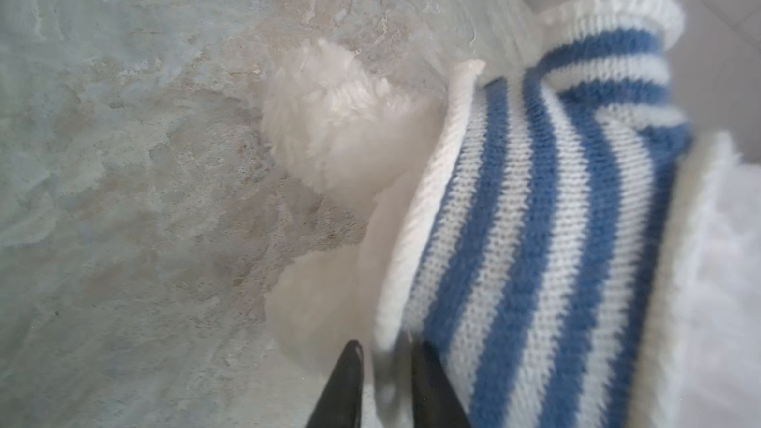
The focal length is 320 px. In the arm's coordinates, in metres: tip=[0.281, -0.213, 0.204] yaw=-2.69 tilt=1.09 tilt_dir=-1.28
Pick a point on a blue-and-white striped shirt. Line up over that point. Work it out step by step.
Blue-and-white striped shirt: at (541, 213)
Spot straight below the gripper: (383, 358)
Error right in the image ≈ 0.024 m
Error up in the image ≈ 0.024 m
Image right, in the arm's axes = (cos(yaw), sin(yaw)) = (cos(-2.69), sin(-2.69)) = (-0.900, -0.436)
Image up, in the arm's axes = (-sin(yaw), cos(yaw)) = (0.436, -0.900)
Move = error right · image right + error up · image up = 0.024 · (-0.900, -0.436) + 0.024 · (0.436, -0.900) = (-0.011, -0.032) m
Target = tip + move = (0.281, -0.213) + (-0.011, -0.032) = (0.270, -0.245) m
Distance to move = √((-0.011)² + (-0.032)²) = 0.034 m
Lined up before moving (within 0.02 m)? 0.034 ≥ 0.02, so no
